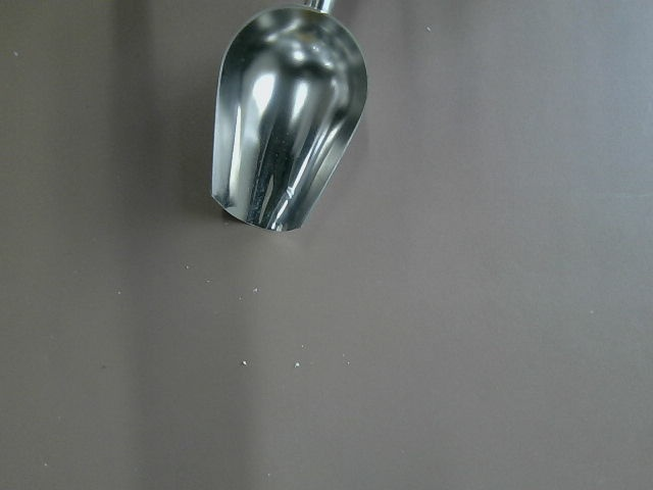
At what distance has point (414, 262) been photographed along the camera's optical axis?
1.152 feet

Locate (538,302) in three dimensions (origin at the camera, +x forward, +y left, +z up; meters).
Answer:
(0.352, -0.157, -0.044)

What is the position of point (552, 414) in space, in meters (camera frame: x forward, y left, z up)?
(0.356, -0.170, -0.130)

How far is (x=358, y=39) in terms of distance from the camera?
0.34 metres

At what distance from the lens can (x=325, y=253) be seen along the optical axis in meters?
0.35

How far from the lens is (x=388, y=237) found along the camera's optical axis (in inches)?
13.79

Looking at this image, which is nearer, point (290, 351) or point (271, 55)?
point (271, 55)

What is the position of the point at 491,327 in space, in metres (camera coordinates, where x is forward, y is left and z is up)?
(0.353, -0.122, -0.063)

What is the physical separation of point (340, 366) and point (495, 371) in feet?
0.38

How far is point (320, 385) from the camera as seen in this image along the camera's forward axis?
0.35 meters

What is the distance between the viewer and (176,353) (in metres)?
0.35

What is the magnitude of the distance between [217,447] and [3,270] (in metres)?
0.21

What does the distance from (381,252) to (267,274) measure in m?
0.09

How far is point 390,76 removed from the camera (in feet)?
1.13

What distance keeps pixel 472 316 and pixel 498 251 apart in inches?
2.06

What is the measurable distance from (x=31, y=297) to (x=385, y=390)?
0.28 meters

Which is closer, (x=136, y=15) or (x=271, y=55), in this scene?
(x=271, y=55)

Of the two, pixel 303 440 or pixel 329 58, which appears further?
pixel 303 440

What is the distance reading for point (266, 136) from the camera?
0.33m

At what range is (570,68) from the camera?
34.5 cm

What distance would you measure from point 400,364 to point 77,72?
32.2cm
